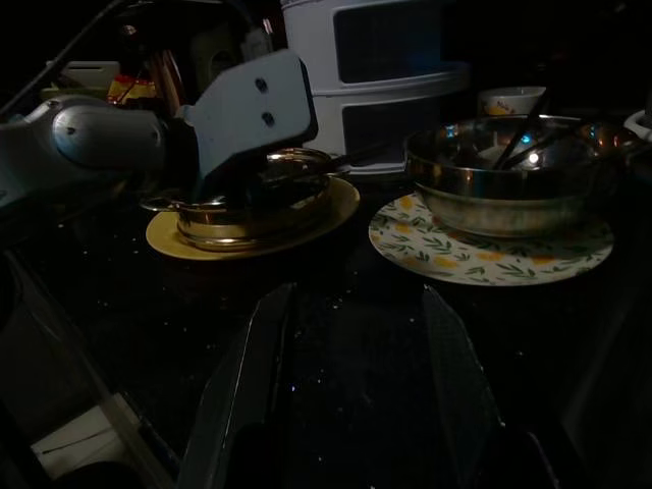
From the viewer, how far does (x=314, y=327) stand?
0.266 m

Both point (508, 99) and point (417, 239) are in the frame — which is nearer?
point (417, 239)

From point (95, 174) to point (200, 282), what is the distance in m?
0.134

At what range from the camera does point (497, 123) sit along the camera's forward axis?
1.252 feet

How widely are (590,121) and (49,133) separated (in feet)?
1.277

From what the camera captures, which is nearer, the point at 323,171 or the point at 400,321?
the point at 400,321

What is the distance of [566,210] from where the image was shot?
27.8 centimetres

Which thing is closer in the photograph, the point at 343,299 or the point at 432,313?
the point at 432,313

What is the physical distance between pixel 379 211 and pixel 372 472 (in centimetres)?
26.3

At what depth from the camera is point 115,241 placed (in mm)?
434

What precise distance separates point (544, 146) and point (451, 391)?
326 mm

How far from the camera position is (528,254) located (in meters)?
0.301

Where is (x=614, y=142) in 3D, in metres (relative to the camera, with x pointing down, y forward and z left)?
(-0.070, 0.311, -0.222)

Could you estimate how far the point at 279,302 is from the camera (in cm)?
9.4

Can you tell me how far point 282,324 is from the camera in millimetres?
86

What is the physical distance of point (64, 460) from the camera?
1107 mm

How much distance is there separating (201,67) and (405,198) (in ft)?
1.698

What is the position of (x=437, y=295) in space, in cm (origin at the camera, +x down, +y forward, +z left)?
(1.5, 9.7, -2.7)

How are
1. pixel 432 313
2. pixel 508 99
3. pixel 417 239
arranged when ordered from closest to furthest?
pixel 432 313
pixel 417 239
pixel 508 99

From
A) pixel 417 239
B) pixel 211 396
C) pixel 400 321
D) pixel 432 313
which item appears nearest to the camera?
pixel 211 396

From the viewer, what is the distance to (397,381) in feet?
0.710

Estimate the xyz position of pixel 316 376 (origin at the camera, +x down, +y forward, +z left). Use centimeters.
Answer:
(7.9, 22.7, 0.5)
